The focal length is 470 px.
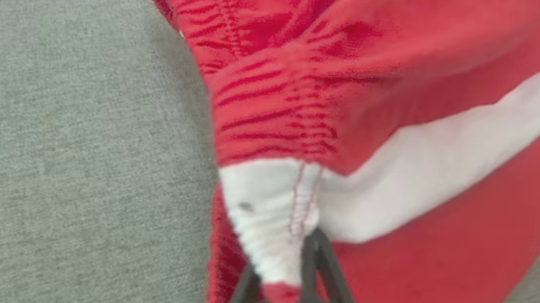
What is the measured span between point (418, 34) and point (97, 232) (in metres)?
0.118

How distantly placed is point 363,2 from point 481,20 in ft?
0.156

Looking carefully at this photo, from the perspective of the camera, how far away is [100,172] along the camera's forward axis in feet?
0.543

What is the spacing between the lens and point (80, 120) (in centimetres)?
18.1

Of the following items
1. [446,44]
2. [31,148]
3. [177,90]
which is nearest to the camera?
[446,44]

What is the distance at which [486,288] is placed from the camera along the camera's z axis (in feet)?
0.499

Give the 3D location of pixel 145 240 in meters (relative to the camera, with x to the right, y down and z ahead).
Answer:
(-0.040, 0.029, 0.148)

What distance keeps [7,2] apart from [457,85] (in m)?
0.208

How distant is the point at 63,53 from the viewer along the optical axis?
20.8cm

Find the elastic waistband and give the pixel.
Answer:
[265, 113]

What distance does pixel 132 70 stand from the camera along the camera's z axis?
202mm

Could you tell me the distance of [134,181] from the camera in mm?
163

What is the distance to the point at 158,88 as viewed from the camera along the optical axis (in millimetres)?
195

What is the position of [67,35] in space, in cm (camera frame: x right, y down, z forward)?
(-8.9, -5.0, 21.8)

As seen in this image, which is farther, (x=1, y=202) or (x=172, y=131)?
(x=172, y=131)

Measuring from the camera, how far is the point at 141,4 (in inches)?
9.38

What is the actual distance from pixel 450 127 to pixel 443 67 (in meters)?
0.026
